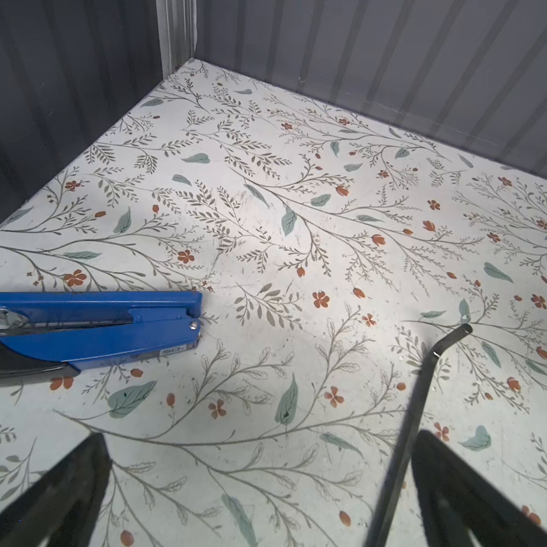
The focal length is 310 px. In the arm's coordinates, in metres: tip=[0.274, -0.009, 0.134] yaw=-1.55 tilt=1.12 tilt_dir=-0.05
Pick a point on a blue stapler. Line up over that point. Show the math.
Blue stapler: at (81, 332)
Where the gripper would land: (228, 488)
Offset right in the picture: about -0.102 m
Offset up in the picture: about 0.079 m
Picture right, in the arm's axes = (cos(yaw), sin(yaw)) = (cos(-1.55), sin(-1.55)) = (0.021, -1.000)
Picture up, in the arm's axes = (-sin(yaw), cos(yaw)) = (1.000, 0.021)
Move = offset right * picture right + offset up * picture up = -0.102 * (0.021, -1.000) + 0.079 * (1.000, 0.021) = (0.077, 0.104) m
New position = tip + move = (0.274, -0.009) + (0.077, 0.104) = (0.351, 0.095) m
Length of the move = sqrt(0.077^2 + 0.104^2) = 0.129 m
Already lined up (within 0.02 m)? 0.129 >= 0.02, so no
